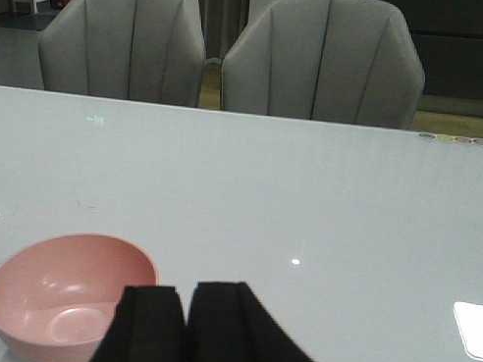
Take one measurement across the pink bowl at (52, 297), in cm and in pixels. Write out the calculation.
Actual size ≈ 13.4 cm
Opposite edges: (11, 350), (112, 236)
Size in pixels = √((112 - 11)² + (350 - 236)²) = 152 px
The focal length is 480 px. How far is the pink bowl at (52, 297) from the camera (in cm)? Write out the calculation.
Depth = focal length × actual size / size in pixels = 480 × 13.4 / 152 = 42.3 cm
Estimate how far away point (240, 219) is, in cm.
58.0
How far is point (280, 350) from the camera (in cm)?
8.6
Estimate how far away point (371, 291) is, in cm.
47.2
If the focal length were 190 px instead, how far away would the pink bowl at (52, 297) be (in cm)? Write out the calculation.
Depth = focal length × actual size / size in pixels = 190 × 13.4 / 152 = 16.8 cm
